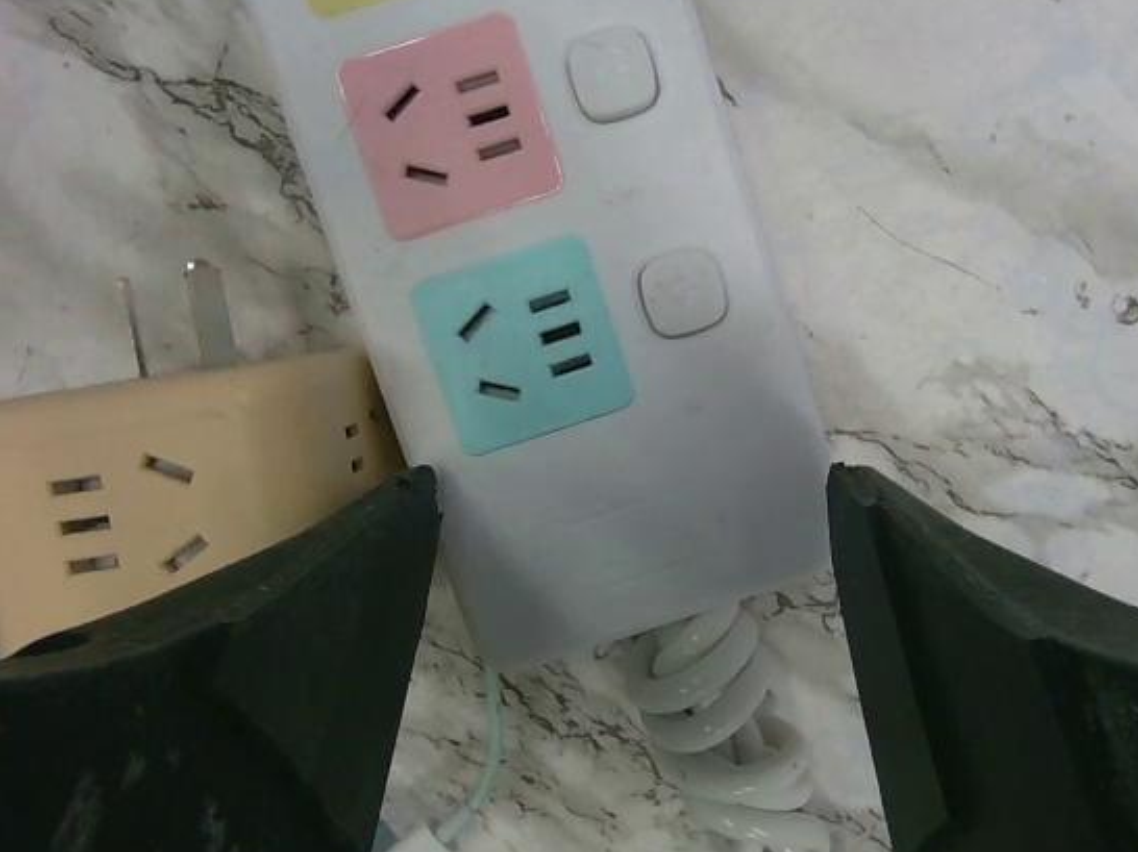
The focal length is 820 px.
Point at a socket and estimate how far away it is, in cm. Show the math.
Pixel: (447, 121)
Edge pixels: (421, 39), (479, 216)
Apparent size = sqrt((479 - 421)**2 + (216 - 39)**2) = 186 px
True size ~ 3.3 cm
Distance from the camera = focal length * true size / apparent size = 820 * 3.3 / 186 = 14.5 cm
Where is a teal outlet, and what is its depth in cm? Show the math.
Pixel: (517, 326)
Edge pixels: (436, 374), (608, 316)
Apparent size = sqrt((608 - 436)**2 + (374 - 316)**2) = 182 px
True size ~ 3.4 cm
Distance from the camera = focal length * true size / apparent size = 820 * 3.4 / 182 = 15.3 cm
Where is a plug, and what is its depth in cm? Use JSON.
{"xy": [136, 486], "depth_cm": 12.7}
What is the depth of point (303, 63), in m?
0.147
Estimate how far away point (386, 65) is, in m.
0.147
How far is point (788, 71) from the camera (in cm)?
18.0
